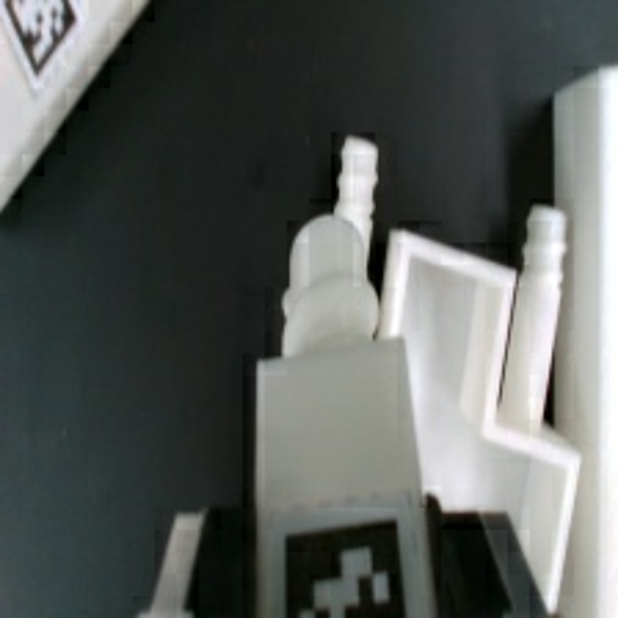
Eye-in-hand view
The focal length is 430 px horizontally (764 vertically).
> Distance of the point at (233, 235) relative to the point at (293, 481)? Report lengths in m. Return JSON.
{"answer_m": 0.111}
> What's the distance from my viewpoint to the point at (9, 227)? Report lengths in m. Return JSON.
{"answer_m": 0.181}
> From the camera, how far is the point at (591, 122)? Report lengths in m. Return JSON.
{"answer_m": 0.147}
> How far off is the point at (233, 235) from whoever took this picture? Report lengths in m. Return JSON.
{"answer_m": 0.179}
> The point at (81, 216) — depth? Report lengths in m. Return JSON.
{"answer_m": 0.180}
> What margin of depth does the point at (246, 246) have over the point at (293, 481)? Report lengths in m. Return JSON.
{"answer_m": 0.101}
